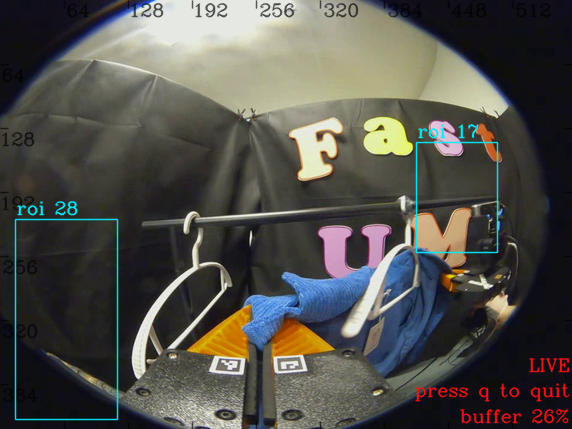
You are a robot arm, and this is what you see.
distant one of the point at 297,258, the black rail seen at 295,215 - The point at 297,258.
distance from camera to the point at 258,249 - 92 centimeters.
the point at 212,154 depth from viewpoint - 70 centimeters.
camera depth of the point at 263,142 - 97 centimeters.
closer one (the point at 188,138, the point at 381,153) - The point at 188,138.
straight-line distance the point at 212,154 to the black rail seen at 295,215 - 61 centimeters.
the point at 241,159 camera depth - 89 centimeters.
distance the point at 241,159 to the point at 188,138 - 33 centimeters.
